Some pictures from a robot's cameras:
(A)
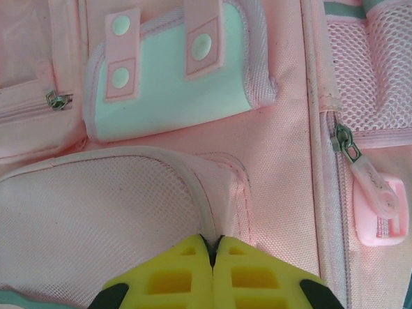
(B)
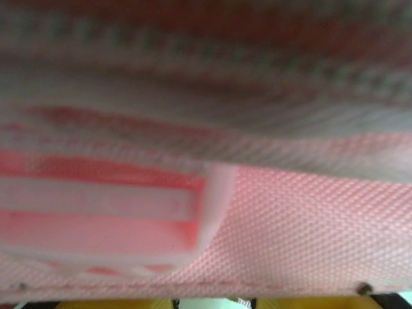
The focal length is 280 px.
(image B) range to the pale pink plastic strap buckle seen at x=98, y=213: 2.2in.
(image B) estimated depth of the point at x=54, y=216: 2.2in.
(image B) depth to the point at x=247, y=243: 2.4in.
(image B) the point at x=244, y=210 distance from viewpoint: 2.4in.
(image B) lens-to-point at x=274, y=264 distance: 2.4in.
